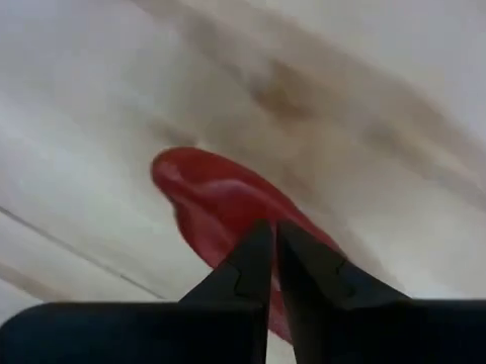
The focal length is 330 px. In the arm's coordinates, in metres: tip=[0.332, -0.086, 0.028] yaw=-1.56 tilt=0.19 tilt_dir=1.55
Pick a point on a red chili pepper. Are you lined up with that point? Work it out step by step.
Red chili pepper: at (220, 195)
Where the gripper would land: (286, 201)
Error right in the image ≈ -0.026 m
Error up in the image ≈ 0.003 m
Image right, in the arm's axes = (cos(yaw), sin(yaw)) = (cos(-1.56), sin(-1.56)) = (0.011, -1.000)
Image up, in the arm's axes = (-sin(yaw), cos(yaw)) = (1.000, 0.011)
Move = error right × image right + error up × image up = -0.026 × (0.011, -1.000) + 0.003 × (1.000, 0.011) = (0.003, 0.026) m
Target = tip + move = (0.332, -0.086) + (0.003, 0.026) = (0.335, -0.060) m
Distance to move = √(0.003² + 0.026²) = 0.026 m
Lined up (within 0.02 m)? 0.026 ≥ 0.02, so no
